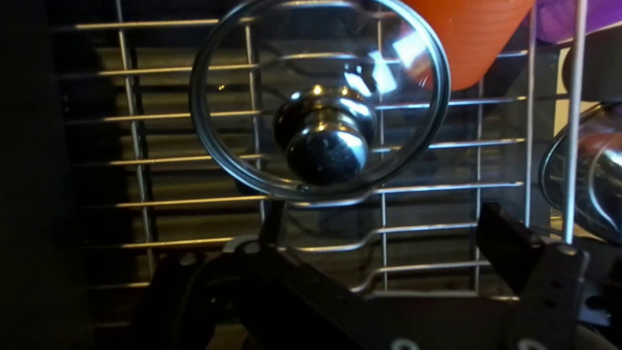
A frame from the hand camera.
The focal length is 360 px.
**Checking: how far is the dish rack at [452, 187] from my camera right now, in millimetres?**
269

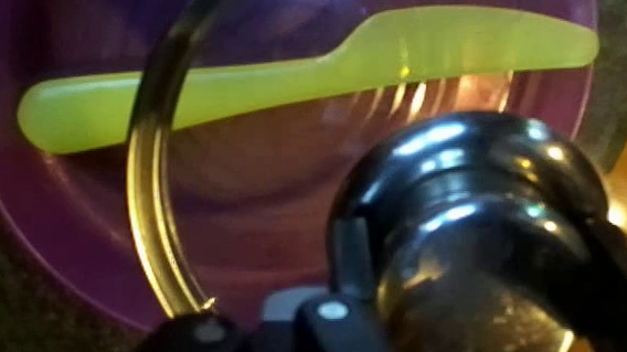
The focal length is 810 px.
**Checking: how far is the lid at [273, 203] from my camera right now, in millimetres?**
262

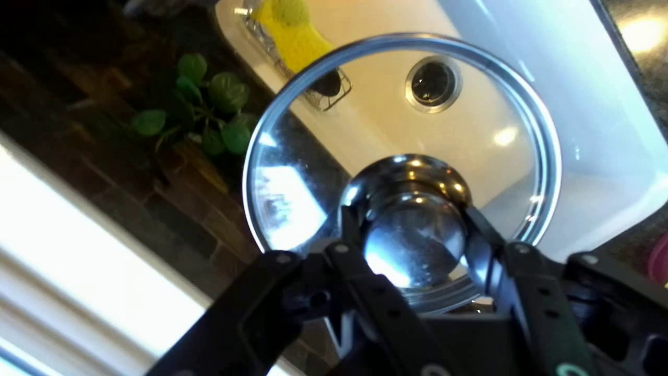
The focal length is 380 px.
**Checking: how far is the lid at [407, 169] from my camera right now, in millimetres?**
170

